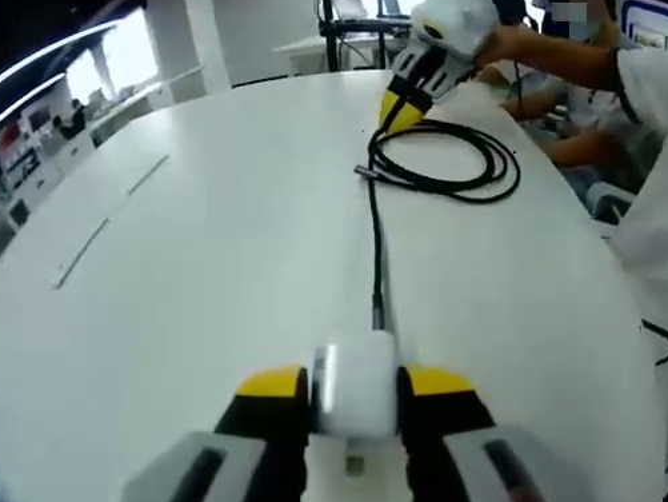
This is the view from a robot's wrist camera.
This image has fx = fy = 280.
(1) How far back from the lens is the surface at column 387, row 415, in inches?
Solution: The surface at column 387, row 415 sits about 3.4 in away.
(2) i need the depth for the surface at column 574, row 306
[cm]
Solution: It's about 13.5 cm away.
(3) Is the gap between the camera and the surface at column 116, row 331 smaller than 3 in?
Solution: nope
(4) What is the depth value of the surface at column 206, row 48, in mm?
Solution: Maybe 3182 mm.
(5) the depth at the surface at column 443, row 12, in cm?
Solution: 17.6 cm or so.
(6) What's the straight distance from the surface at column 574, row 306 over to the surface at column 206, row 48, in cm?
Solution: They're about 488.0 cm apart.
